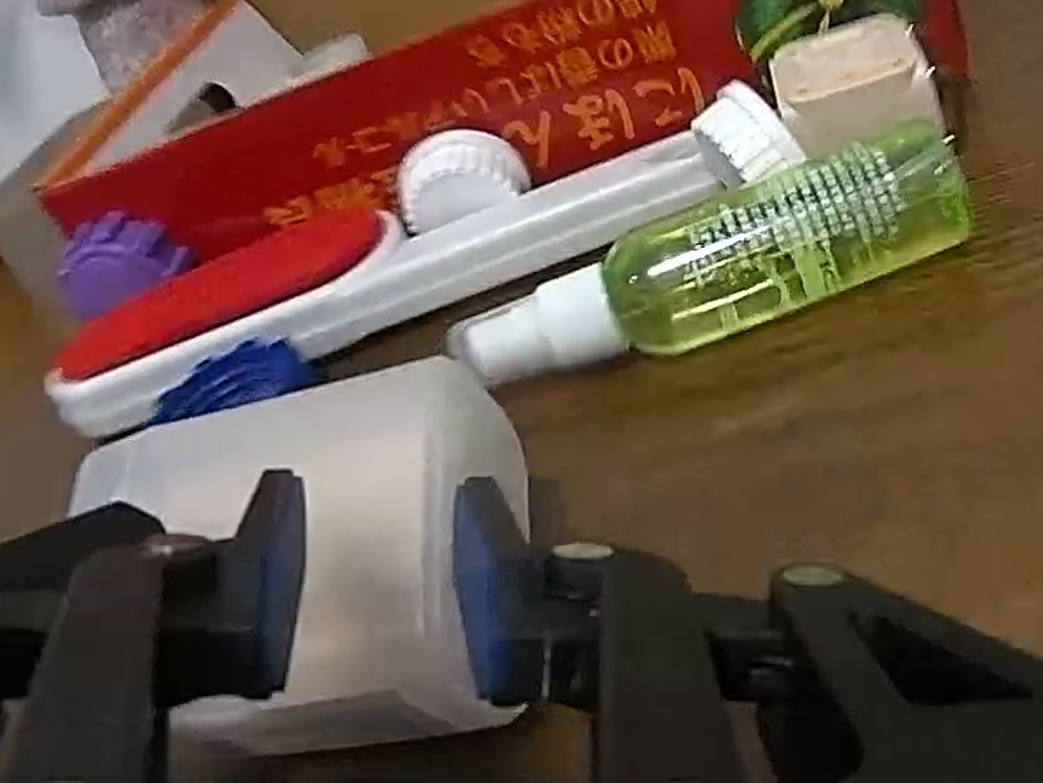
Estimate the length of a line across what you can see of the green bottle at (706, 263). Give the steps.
Actual size ~ 3.1 cm
Endpoints: (687, 210), (733, 333)
Size in pixels = sqrt((733 - 687)**2 + (333 - 210)**2) = 131 px
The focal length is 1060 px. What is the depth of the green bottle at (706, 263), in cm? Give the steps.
Distance = focal length * actual size / size in pixels = 1060 * 3.1 / 131 = 25.1 cm
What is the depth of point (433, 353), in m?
0.304
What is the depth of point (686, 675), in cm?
7.5
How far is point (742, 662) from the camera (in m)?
0.085
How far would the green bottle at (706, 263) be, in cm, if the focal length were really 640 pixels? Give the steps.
Distance = focal length * actual size / size in pixels = 640 * 3.1 / 131 = 15.1 cm
